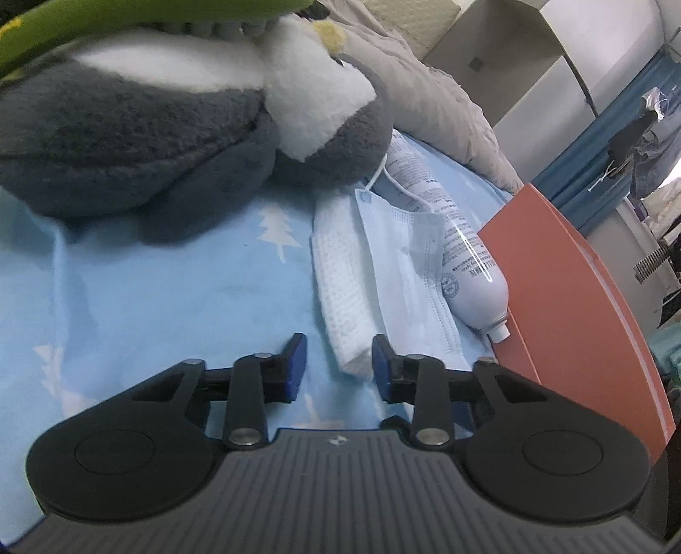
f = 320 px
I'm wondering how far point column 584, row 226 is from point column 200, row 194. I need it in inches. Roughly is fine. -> 94 inches
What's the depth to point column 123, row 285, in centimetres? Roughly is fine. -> 12 centimetres
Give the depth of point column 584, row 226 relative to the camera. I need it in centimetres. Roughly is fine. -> 173 centimetres
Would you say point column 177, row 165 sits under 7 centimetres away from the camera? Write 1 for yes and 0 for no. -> 0
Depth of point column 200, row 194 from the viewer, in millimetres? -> 147 millimetres
